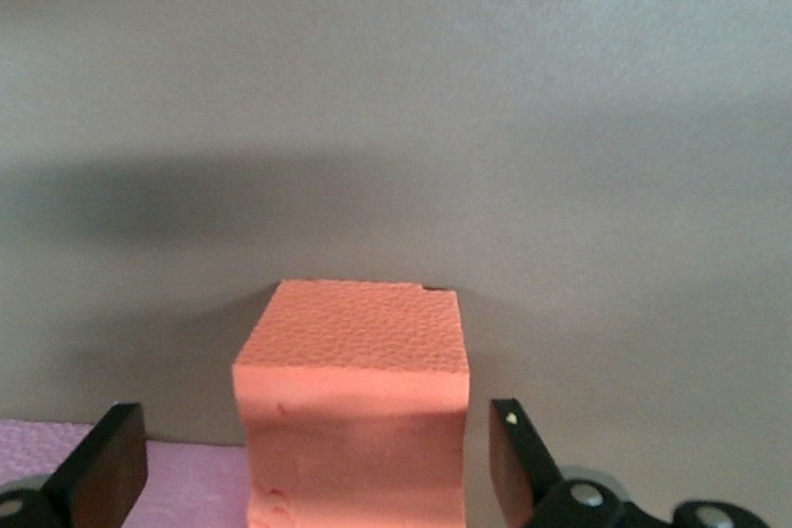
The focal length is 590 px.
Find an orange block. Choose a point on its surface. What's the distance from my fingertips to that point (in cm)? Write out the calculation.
Where the fingertips would meet: pixel (319, 407), depth ~ 16.4 cm
Orange block: pixel (352, 367), depth ~ 14.3 cm
Forward = object depth - fingertip depth = 14.3 - 16.4 = -2.1 cm
Right of the fingertips ~ 0.9 cm
Down from the fingertips ~ -1.8 cm
Straight-line distance = sqrt(forward**2 + right**2 + down**2) = sqrt((-2.1)**2 + 0.9**2 + (-1.8)**2) = 2.9 cm
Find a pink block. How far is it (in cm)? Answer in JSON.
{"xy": [189, 510], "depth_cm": 18.7}
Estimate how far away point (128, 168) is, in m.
0.198
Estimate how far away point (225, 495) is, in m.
0.194
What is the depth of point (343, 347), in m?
0.153
